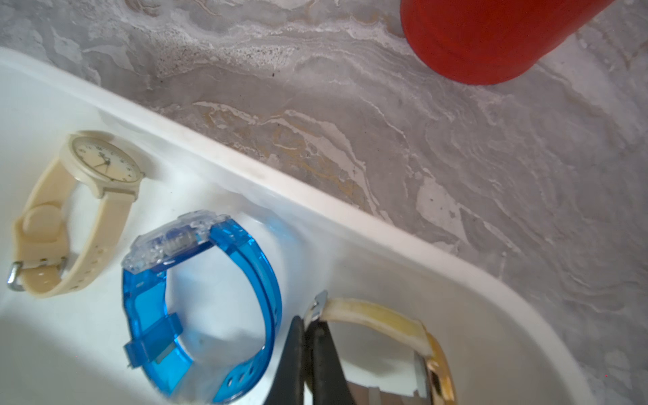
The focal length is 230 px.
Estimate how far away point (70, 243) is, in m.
0.126
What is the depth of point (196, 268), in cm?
12.3
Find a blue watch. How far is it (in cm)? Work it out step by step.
Location: (201, 230)
Endpoints: (124, 309), (281, 304)
Span in pixels = sqrt((281 - 124)^2 + (309 - 304)^2) = 157 px
Real span: about 6.7 cm
Distance from the camera = focal length * real span / span in pixels = 230 * 6.7 / 157 = 9.8 cm
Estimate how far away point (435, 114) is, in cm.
13.5
